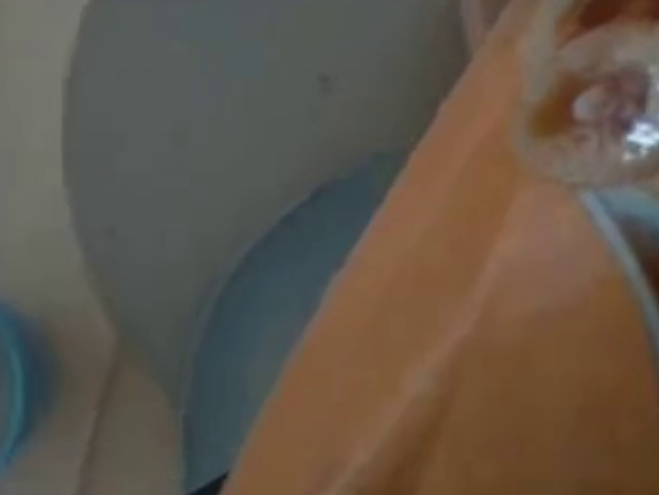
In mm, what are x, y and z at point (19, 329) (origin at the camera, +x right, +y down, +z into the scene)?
(-126, 35, 339)

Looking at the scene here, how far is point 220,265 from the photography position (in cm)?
35.4

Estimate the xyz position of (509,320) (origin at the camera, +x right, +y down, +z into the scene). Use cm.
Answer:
(1.5, 0.6, 6.0)

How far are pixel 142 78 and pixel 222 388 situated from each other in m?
0.144

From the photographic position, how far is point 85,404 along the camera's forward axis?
0.338 metres

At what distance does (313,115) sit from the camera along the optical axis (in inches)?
14.58

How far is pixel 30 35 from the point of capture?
1.168ft

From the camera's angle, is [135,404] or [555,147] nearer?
[555,147]

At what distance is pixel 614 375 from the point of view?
0.057 meters

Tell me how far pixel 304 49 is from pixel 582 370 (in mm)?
336

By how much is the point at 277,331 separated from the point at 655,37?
0.978ft

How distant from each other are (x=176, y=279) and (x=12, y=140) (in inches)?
3.48

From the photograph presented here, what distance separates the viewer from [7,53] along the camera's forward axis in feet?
1.159

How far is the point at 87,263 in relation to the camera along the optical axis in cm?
34.6

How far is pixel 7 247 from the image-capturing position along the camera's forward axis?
0.342 m

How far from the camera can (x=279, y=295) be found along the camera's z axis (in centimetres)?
35.1

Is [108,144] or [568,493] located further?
[108,144]

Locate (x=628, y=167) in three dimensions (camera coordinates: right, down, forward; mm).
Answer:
(25, -7, 59)

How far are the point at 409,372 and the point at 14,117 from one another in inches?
12.82
